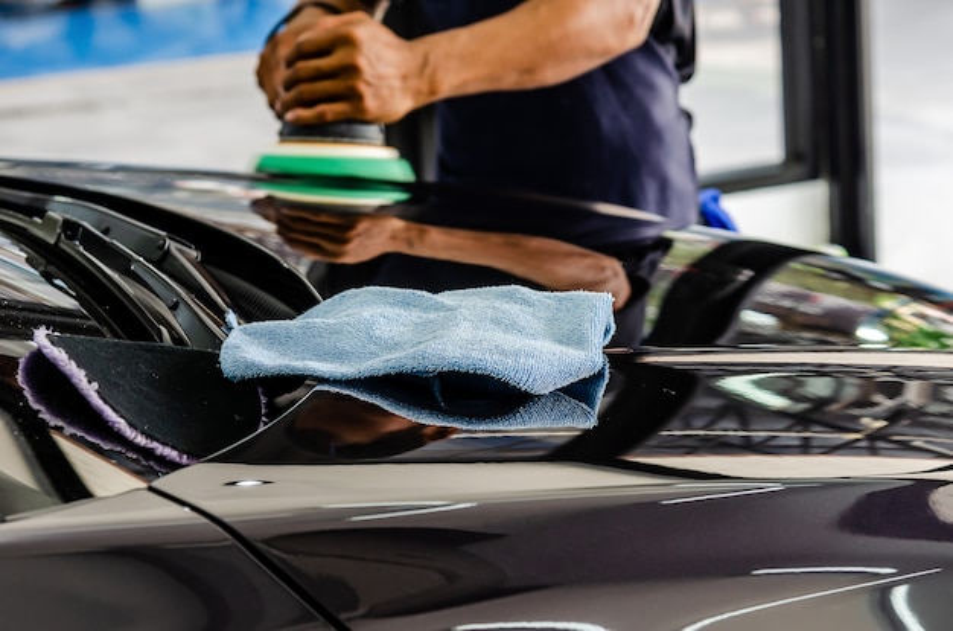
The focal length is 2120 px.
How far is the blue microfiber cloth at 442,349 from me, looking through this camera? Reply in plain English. The distance between the lens and the blue microfiber cloth at 442,349 is 1.500 metres.
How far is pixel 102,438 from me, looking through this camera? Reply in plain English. The distance between the lens and pixel 102,438 is 1.462 metres.
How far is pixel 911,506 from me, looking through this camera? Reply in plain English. The distance between the lens and pixel 911,506 is 1.414 metres.
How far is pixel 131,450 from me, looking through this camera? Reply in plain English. The distance between the lens and pixel 131,450 is 1.455 metres.
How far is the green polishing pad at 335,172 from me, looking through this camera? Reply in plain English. The distance between the lens and the green polishing pad at 335,172 is 2.159 metres.
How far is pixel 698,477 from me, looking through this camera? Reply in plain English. The distance between the lens and pixel 698,477 is 1.418 metres.
